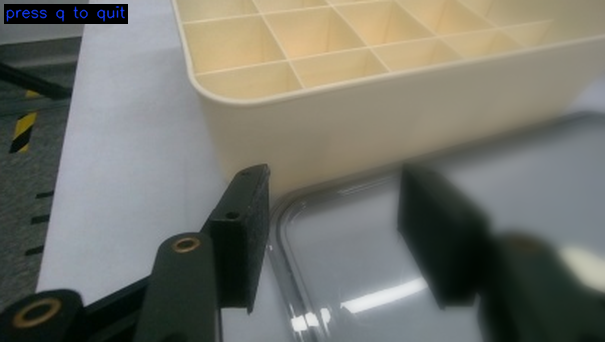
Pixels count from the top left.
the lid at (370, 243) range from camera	177 millimeters
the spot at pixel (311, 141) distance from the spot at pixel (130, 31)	251 millimeters
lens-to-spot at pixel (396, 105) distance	165 millimeters
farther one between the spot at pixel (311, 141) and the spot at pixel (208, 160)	the spot at pixel (208, 160)
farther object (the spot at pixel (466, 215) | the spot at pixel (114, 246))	the spot at pixel (114, 246)
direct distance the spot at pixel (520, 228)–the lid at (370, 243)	93 millimeters
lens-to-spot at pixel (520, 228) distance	187 millimeters
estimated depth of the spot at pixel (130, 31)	303 millimeters
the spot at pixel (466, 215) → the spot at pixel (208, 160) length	169 millimeters
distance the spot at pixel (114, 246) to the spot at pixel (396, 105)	166 millimeters
